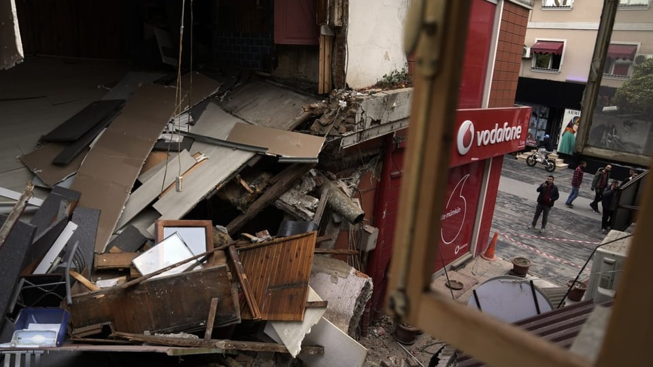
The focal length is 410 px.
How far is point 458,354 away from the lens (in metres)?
4.06

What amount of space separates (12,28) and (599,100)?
4885mm

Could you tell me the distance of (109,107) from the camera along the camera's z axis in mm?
7059

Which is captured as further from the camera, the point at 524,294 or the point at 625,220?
the point at 625,220

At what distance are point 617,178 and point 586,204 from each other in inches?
192

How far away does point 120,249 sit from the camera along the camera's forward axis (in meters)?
5.26

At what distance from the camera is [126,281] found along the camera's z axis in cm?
482

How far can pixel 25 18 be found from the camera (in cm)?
823

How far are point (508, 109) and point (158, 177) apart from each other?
862 cm

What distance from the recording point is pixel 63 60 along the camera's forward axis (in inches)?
348

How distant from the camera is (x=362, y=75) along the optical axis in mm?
7379

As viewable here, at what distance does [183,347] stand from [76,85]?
6420mm

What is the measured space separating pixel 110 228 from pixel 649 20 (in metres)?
6.35

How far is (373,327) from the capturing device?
8.50 metres

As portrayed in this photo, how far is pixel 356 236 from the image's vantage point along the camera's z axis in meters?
7.66

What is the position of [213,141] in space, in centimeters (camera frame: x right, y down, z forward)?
(-177, -66, 639)

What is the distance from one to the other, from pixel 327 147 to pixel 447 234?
5.42m

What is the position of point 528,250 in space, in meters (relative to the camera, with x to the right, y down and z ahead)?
(6.21, 2.06, 12.49)

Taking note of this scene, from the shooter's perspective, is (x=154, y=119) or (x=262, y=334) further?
(x=154, y=119)

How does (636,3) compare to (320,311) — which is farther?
(320,311)

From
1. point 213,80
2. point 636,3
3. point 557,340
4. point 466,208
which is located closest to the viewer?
point 557,340

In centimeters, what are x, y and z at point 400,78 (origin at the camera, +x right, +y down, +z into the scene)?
(149, -212, 820)

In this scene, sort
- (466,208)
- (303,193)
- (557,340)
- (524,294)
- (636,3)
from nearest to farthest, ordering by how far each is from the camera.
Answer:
(557,340), (636,3), (524,294), (303,193), (466,208)
